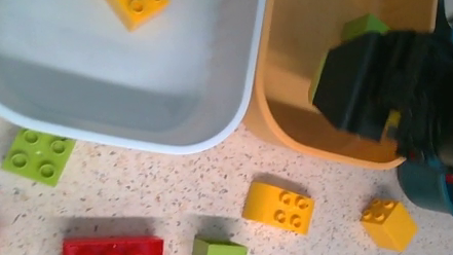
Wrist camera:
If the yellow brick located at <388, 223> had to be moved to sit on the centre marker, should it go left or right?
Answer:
Left.
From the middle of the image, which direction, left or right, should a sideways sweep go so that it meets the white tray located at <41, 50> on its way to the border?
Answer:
Left.
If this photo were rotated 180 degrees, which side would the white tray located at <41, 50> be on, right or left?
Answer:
Right.
